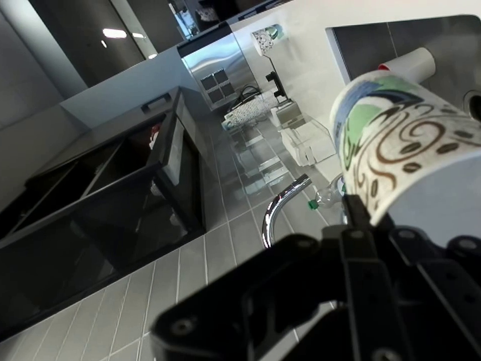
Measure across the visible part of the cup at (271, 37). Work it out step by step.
Real span ≈ 11.5 cm
Opposite edges: (254, 45), (283, 33)
Span in the image = sqrt((283 - 254)^2 + (45 - 33)^2) = 31 px
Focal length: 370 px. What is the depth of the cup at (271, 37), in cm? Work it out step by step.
Depth = focal length * real span / span in the image = 370 * 11.5 / 31 = 137.3 cm
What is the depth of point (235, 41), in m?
3.05
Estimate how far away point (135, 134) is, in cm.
232.5
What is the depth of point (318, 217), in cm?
116.0
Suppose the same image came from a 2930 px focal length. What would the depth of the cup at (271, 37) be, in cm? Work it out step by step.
Depth = focal length * real span / span in the image = 2930 * 11.5 / 31 = 1086.9 cm
